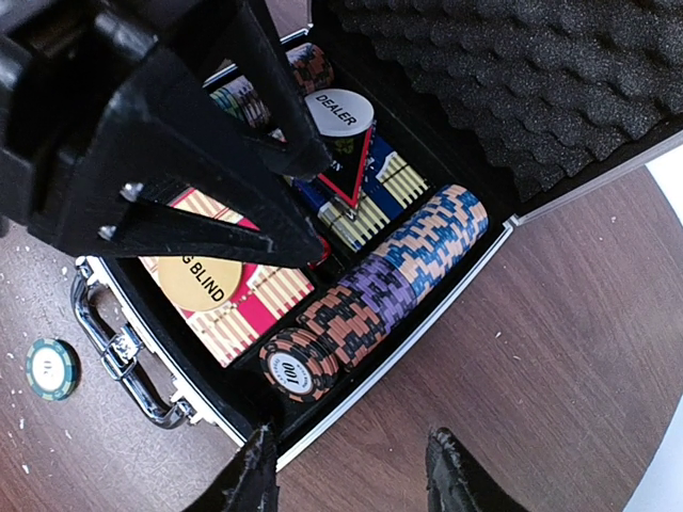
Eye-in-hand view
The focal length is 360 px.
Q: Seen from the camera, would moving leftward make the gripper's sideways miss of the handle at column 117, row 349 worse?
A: no
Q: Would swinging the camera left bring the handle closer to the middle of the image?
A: yes
